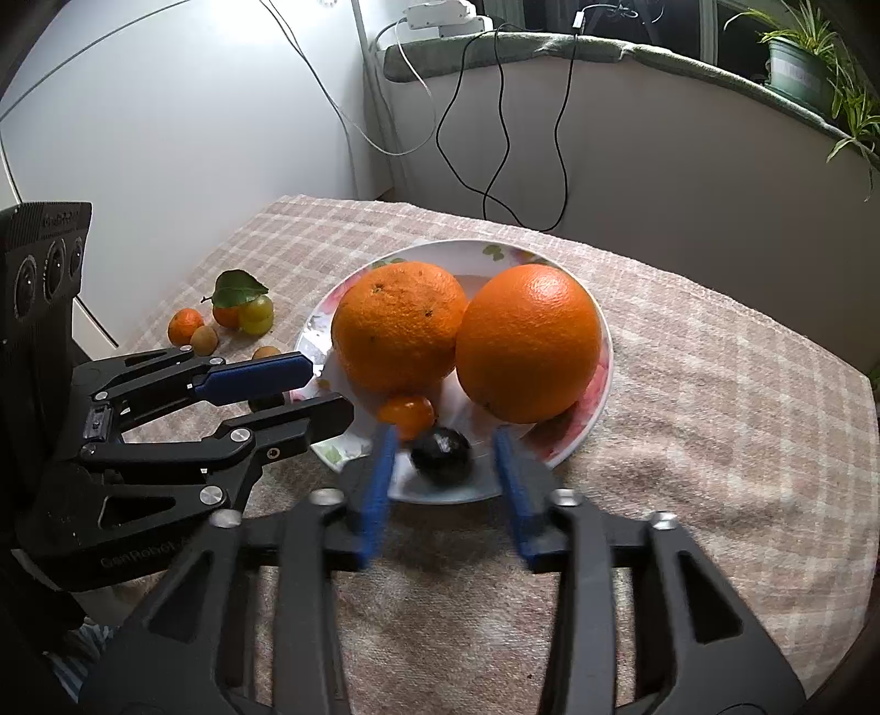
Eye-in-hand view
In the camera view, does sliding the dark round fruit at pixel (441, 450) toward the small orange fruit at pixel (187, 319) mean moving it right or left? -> left
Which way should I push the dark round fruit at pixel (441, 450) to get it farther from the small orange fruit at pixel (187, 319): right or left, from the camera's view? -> right
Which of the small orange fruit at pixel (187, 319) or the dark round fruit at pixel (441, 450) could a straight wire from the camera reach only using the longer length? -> the small orange fruit
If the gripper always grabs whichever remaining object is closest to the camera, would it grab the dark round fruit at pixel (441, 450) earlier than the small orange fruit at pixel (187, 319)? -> yes
